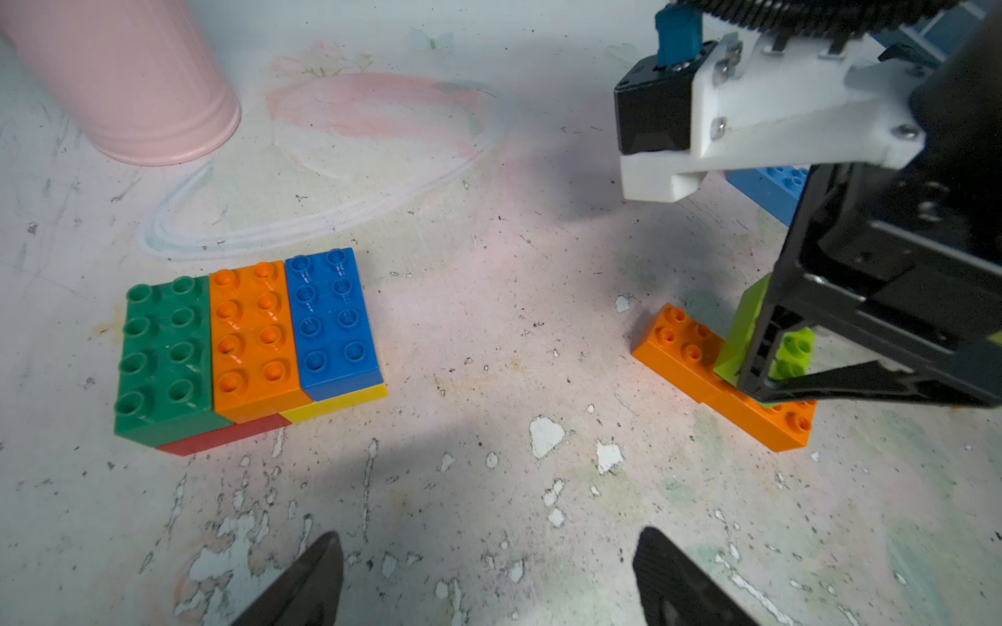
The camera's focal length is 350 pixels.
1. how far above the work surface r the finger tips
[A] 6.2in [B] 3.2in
[B]
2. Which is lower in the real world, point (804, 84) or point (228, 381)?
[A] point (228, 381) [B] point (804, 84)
[A]
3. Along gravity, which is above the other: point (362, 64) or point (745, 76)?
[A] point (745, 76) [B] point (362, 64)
[A]
